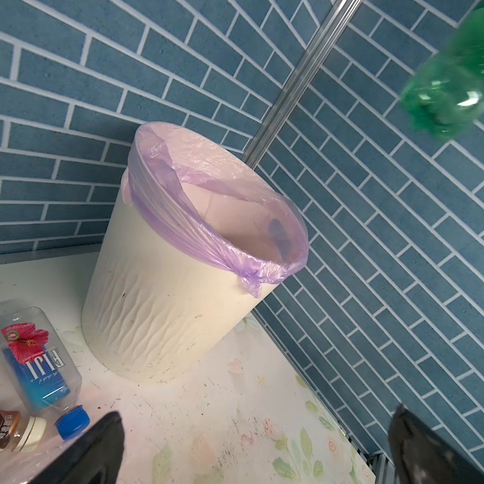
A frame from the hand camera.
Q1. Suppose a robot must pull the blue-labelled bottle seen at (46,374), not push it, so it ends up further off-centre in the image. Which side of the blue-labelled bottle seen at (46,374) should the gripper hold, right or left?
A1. left

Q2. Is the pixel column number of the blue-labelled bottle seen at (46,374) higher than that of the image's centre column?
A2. no

